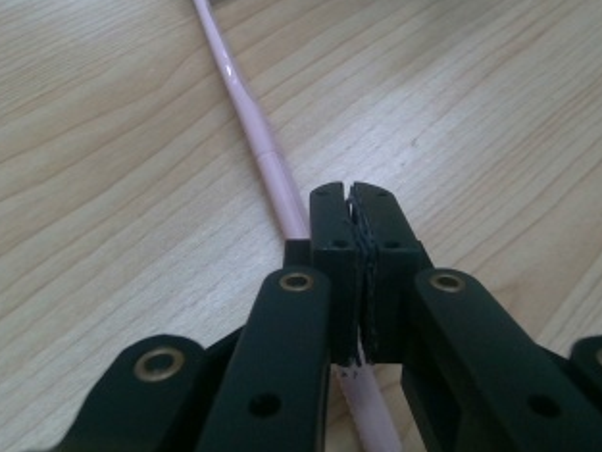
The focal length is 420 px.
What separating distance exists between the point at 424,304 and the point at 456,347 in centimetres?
1.1

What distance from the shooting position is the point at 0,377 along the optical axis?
0.110 metres

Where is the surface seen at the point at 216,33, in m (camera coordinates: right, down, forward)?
(-0.030, -0.069, 0.150)

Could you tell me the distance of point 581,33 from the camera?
0.160 metres

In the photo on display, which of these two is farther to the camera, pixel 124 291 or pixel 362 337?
pixel 124 291

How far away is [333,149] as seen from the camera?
137mm

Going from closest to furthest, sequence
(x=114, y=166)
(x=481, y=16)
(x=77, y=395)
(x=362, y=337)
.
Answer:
(x=362, y=337) < (x=77, y=395) < (x=114, y=166) < (x=481, y=16)

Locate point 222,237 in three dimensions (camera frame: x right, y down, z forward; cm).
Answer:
(-2.3, 0.3, 12.5)

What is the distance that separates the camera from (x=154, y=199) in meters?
0.129

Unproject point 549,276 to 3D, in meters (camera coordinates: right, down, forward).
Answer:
(0.076, 0.015, 0.123)

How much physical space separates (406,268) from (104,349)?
0.083 meters

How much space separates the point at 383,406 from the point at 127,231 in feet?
0.281

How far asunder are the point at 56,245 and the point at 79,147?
1.27 inches

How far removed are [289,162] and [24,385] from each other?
0.094m

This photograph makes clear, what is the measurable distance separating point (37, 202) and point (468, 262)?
0.427ft

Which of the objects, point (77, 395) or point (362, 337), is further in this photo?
point (77, 395)

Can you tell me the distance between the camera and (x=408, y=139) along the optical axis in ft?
0.456

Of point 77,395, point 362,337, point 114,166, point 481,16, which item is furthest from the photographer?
point 481,16

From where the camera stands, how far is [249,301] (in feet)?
0.389

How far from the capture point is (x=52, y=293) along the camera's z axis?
4.64 inches

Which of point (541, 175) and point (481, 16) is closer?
point (541, 175)

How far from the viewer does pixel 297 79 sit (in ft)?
0.480

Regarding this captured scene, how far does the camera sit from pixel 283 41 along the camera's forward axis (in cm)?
15.2
